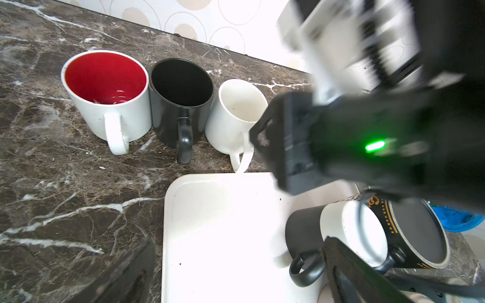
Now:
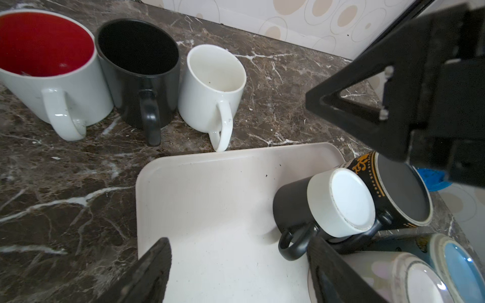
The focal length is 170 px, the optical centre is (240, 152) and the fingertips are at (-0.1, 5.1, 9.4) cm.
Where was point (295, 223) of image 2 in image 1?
[306, 250]
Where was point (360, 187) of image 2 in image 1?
[373, 221]
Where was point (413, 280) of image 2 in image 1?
out of view
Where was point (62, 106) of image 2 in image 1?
[117, 128]
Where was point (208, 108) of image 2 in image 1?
[232, 134]
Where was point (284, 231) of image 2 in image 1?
[295, 256]
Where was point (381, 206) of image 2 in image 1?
[393, 243]
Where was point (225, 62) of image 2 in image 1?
[250, 96]
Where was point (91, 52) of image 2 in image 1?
[144, 84]
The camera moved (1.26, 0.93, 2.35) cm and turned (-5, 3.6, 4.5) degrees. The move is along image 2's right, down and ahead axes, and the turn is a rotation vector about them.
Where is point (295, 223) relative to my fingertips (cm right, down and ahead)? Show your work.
Match in image 1: (306, 250)
Lens distortion: small
Corrected for the turn = (306, 250) rotated by (5, -3.6, -4.5) degrees = (298, 225)
Shift in x = 298 - 295 = 3 px, too small to triangulate
Depth by eye ≈ 22.7 cm
Right of the camera ≈ 7.3 cm
Down from the camera ≈ 9.0 cm
From the fingertips = (right, down, depth) - fingertips = (7.3, 9.0, 22.7) - (-0.1, 5.1, 9.4) = (7.4, 3.9, 13.3) cm
Is that point where the fingertips would close? no
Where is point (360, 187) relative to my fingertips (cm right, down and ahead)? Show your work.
Match in image 1: (373, 221)
Lens distortion: small
Corrected for the turn = (373, 221) rotated by (5, -3.6, -4.5) degrees = (357, 192)
Shift in y = 192 - 187 = 5 px, too small to triangulate
Depth by eye ≈ 20.6 cm
Right of the camera ≈ 14.6 cm
Down from the camera ≈ 4.0 cm
From the fingertips = (right, down, depth) - fingertips = (14.6, 4.0, 20.6) - (-0.1, 5.1, 9.4) = (14.7, -1.1, 11.2) cm
Is that point where the fingertips would close? no
